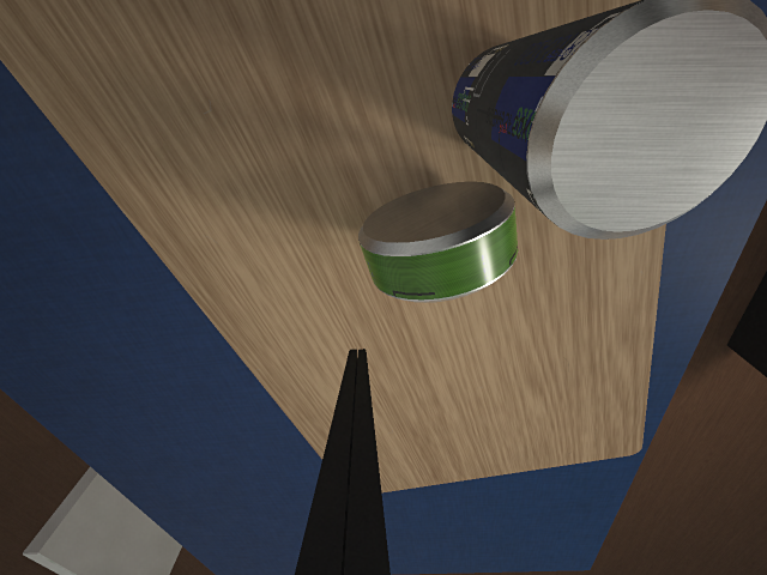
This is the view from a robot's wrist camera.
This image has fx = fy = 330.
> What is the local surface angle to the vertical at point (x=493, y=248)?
56 deg
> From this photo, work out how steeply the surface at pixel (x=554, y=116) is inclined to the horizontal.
44 deg
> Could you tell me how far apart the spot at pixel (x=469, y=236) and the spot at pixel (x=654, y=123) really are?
76 mm
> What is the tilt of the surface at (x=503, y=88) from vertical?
0 deg
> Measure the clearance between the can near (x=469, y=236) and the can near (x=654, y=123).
11 mm
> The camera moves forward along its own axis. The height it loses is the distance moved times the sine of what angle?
57 deg
